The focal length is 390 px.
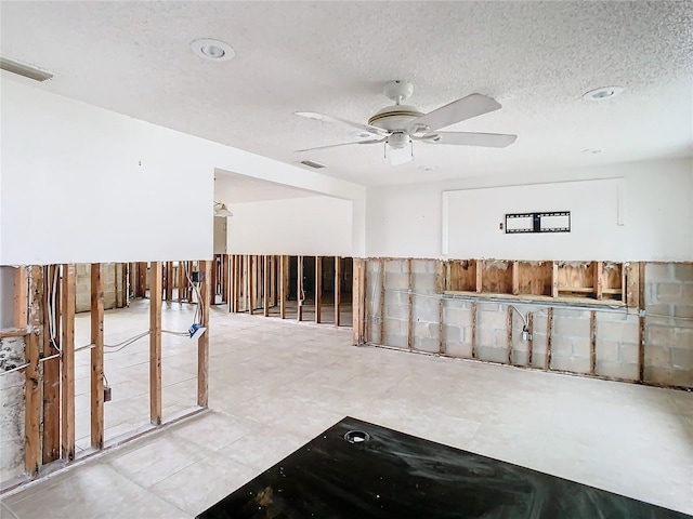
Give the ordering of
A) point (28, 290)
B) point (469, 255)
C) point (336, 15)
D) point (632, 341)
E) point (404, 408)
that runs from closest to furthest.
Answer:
1. point (336, 15)
2. point (28, 290)
3. point (404, 408)
4. point (632, 341)
5. point (469, 255)

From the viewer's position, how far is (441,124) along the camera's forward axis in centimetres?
214

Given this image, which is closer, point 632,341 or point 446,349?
point 632,341

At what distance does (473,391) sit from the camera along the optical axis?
4.23 metres

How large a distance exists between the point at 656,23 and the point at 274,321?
7600mm

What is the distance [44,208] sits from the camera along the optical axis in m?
2.57

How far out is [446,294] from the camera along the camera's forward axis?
5605 mm

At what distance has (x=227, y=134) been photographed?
3455 mm

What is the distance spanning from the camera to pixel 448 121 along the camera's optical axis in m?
2.08

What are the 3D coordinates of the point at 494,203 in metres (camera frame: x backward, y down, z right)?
(-5.27, -0.76, 2.01)

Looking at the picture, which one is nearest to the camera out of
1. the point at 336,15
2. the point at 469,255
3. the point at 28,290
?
the point at 336,15

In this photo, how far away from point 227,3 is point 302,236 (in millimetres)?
6638

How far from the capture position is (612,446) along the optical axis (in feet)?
10.1

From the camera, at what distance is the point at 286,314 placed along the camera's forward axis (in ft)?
29.5

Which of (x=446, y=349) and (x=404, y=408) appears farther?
(x=446, y=349)

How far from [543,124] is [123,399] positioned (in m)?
4.67

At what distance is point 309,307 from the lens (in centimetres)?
994

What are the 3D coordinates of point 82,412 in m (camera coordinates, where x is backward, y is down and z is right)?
(-3.67, 1.45, -2.50)

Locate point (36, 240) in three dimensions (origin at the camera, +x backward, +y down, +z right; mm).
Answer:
(-2547, -125, -2045)

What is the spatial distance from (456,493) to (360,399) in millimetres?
2793

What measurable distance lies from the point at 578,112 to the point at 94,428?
4339 mm

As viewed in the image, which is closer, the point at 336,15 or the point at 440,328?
the point at 336,15

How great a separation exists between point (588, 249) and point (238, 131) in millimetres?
4224
